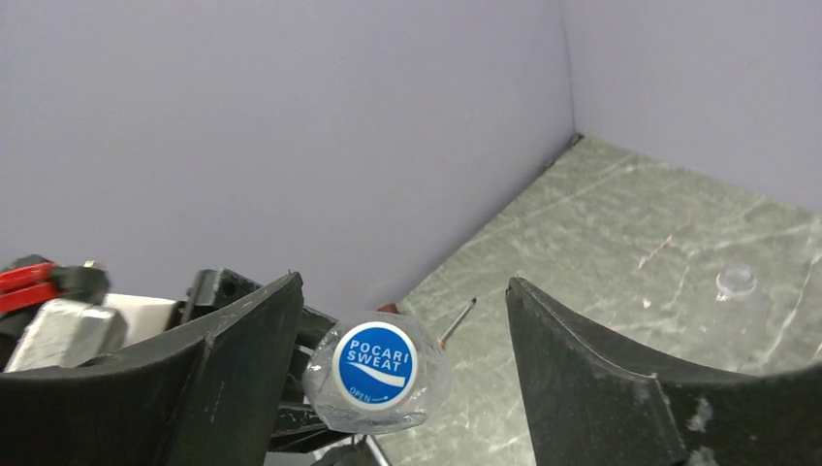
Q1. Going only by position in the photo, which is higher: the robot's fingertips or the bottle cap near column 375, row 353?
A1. the robot's fingertips

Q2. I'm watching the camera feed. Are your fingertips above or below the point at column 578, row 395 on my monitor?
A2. above

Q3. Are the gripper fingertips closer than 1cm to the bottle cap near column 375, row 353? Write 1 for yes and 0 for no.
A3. 0

